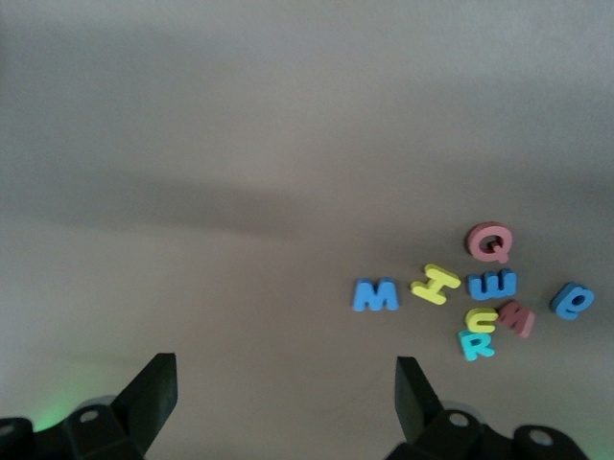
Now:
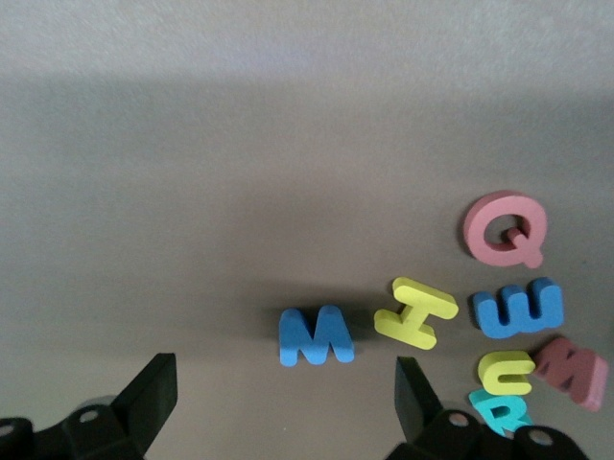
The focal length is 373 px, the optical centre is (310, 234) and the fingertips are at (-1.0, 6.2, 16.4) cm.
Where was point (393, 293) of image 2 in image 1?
[425, 272]
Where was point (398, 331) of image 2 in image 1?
[425, 293]
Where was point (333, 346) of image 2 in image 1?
[387, 300]
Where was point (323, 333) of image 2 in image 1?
[382, 293]
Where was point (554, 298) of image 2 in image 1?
[511, 279]
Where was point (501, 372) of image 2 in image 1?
[479, 319]
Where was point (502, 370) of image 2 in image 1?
[479, 318]
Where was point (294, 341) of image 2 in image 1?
[363, 297]
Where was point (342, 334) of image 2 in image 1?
[392, 294]
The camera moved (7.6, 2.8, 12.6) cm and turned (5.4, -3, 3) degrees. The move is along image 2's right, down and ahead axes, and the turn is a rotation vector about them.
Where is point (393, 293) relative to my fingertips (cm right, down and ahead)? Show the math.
Same point in image 1: (425, 272)
Lens distortion: small
Without the rotation = (425, 272) rotated by (-5.4, 3, -3) degrees = (451, 302)
Disparity in x = 451 − 393 = 58 px
Pixels from centre = 451 − 310 = 141 px
Depth = (focal length × move right − pixels from centre × move ahead) / disparity = (373 × 7.6 − 141 × 12.6) / 58 = (2834.8 − 1776.6) / 58 = 1058.2 / 58 = 18.2 cm
Right of the camera = (x − centre x) × depth / focal length = (393 − 310) × 18.2 / 373 = 4.0 cm
Down from the camera = (y − centre y) × depth / focal length = (293 − 234) × 18.2 / 373 = 2.9 cm
Offset = (right, down, depth) − fingertips = (4.0, 2.9, 18.2) − (-1.0, 6.2, 16.4) = (5.0, -3.3, 1.8) cm
Between the fingers? no
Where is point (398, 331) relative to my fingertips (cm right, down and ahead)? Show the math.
Same point in image 1: (425, 293)
Lens distortion: small
Without the rotation = (425, 293) rotated by (-5.4, 3, -3) degrees = (453, 324)
Disparity in x = 453 − 398 = 55 px
Pixels from centre = 453 − 310 = 143 px
Depth = (focal length × move right − pixels from centre × move ahead) / disparity = (373 × 7.6 − 143 × 12.6) / 55 = (2834.8 − 1801.8) / 55 = 1033 / 55 = 18.8 cm
Right of the camera = (x − centre x) × depth / focal length = (398 − 310) × 18.8 / 373 = 4.4 cm
Down from the camera = (y − centre y) × depth / focal length = (331 − 234) × 18.8 / 373 = 4.9 cm
Offset = (right, down, depth) − fingertips = (4.4, 4.9, 18.8) − (-1.0, 6.2, 16.4) = (5.4, -1.3, 2.4) cm
Between the fingers? no
